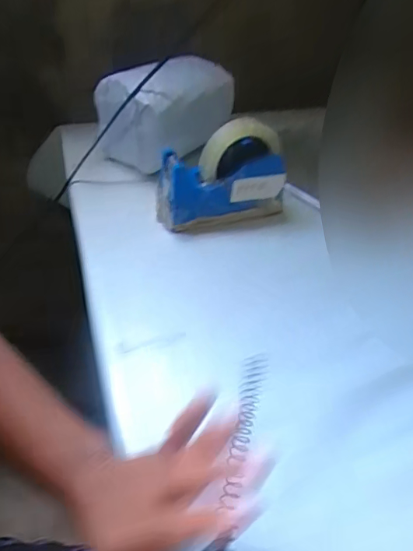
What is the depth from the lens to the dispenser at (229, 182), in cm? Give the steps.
Opposite edges: (159, 174), (286, 174)
Physical size across the line of sight ≈ 15.9 cm
Size in the image = 286 - 159 = 127 px
Focal length ≈ 460 px
Distance from the camera = focal length * physical size / size in the image = 460 * 15.9 / 127 = 57.6 cm
